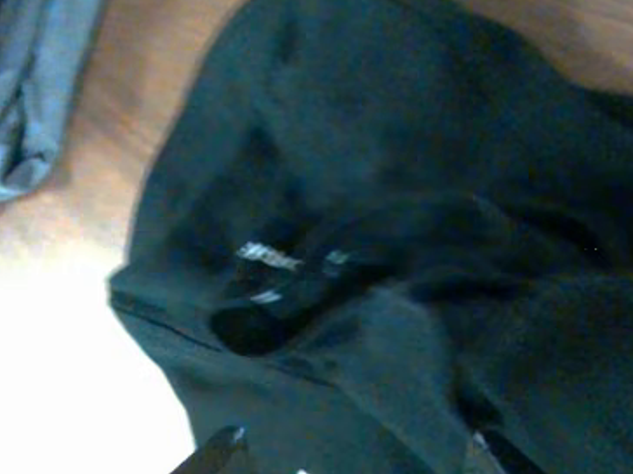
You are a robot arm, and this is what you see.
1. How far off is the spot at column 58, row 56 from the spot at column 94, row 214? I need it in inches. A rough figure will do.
about 5 in
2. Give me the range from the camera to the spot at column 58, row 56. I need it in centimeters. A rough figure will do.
about 40 cm
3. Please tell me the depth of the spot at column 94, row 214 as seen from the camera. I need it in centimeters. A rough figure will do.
about 36 cm
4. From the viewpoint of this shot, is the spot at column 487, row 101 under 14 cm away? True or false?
false
